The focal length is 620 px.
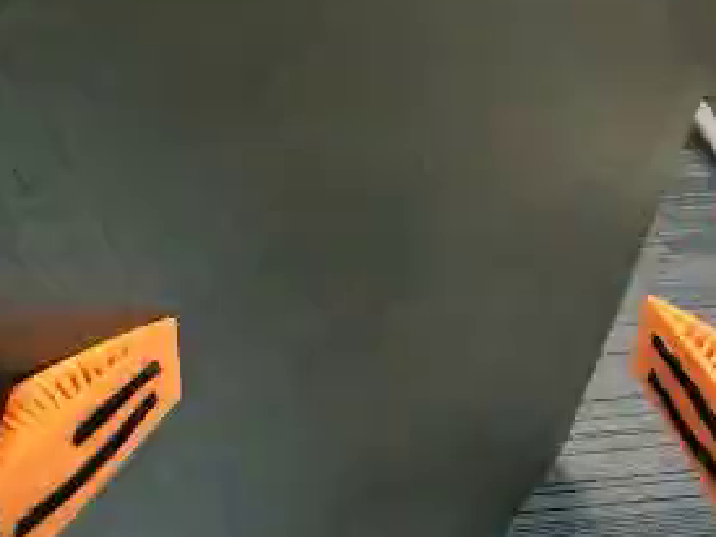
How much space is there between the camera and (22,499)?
0.130 m

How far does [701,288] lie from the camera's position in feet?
3.998

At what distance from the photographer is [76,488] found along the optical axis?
151 mm

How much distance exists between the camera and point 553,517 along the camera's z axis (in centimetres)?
99.7

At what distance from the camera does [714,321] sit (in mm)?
1172

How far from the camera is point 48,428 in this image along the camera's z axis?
0.136 metres

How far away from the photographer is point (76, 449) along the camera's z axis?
0.147 m

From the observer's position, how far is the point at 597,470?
1.032 metres
